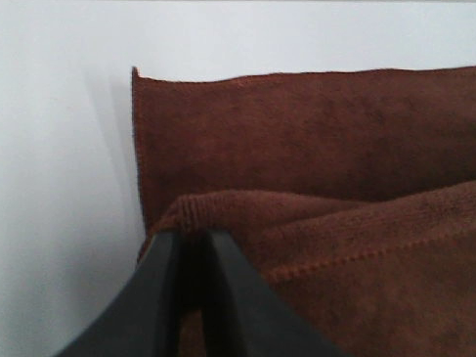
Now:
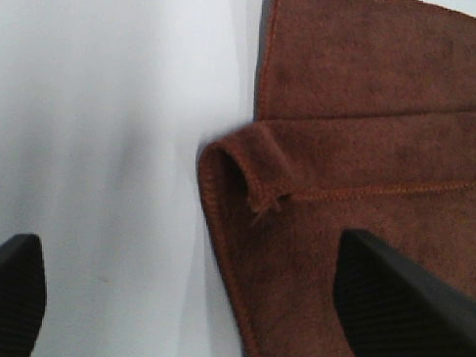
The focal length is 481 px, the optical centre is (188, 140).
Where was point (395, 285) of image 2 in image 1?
on the gripper
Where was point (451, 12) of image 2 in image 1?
[323, 74]
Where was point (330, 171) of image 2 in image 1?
hidden
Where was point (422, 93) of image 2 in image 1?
[312, 157]
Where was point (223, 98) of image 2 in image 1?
[107, 216]
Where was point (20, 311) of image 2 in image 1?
on the gripper
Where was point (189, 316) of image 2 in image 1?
out of view
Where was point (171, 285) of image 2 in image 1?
out of view
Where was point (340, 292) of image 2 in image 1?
on the gripper
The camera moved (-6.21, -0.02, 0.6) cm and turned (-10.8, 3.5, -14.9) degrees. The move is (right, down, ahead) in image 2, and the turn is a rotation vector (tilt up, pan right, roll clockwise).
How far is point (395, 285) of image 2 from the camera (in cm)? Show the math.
Same point in image 1: it moves with the camera, so can't triangulate
Estimated depth: about 9.2 cm
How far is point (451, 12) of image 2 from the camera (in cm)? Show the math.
Same point in image 1: (323, 74)
Lens distortion: small
With the camera's turn undone = (323, 74) rotated by (10.8, -3.5, 14.9) degrees = (321, 16)
Parallax in x = 321 - 451 = -130 px
Pixels from centre = 321 - 188 = 133 px
Depth = (focal length * move right - pixels from centre * move ahead) / parallax = (481 * (-6.21) - 133 * 0.6) / (-130) = (-2987.01 - 79.8) / (-130) = -3066.81 / (-130) = 23.6 cm
